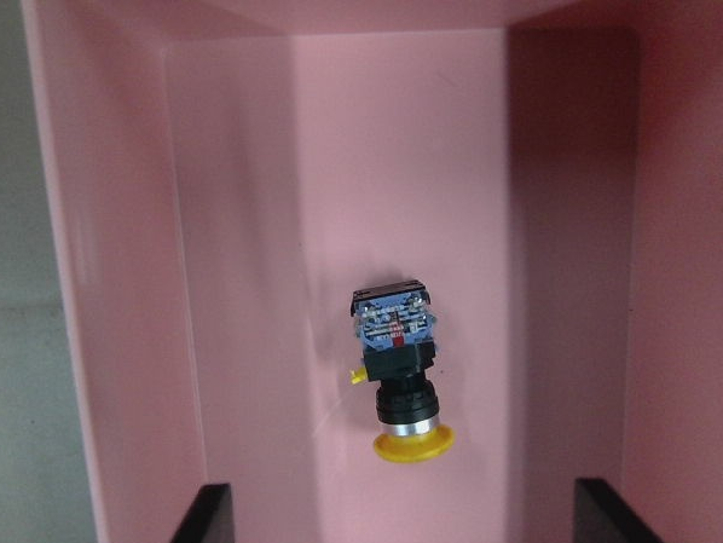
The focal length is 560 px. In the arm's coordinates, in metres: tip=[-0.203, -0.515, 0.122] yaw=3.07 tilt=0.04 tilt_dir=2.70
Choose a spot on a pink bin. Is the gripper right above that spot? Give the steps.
Pink bin: at (114, 304)
Going straight down, the gripper lands at: (376, 392)
Error right in the image ≈ -0.094 m
Error up in the image ≈ 0.050 m
Image right, in the arm's axes = (cos(yaw), sin(yaw)) = (cos(3.07), sin(3.07)) = (-0.997, 0.072)
Image up, in the arm's axes = (-sin(yaw), cos(yaw)) = (-0.072, -0.997)
Move = error right * image right + error up * image up = -0.094 * (-0.997, 0.072) + 0.050 * (-0.072, -0.997) = (0.090, -0.057) m
New position = tip + move = (-0.203, -0.515) + (0.090, -0.057) = (-0.113, -0.572) m
Length of the move = sqrt(0.090^2 + (-0.057)^2) = 0.107 m
Lined up (within 0.02 m)? 0.107 >= 0.02, so no
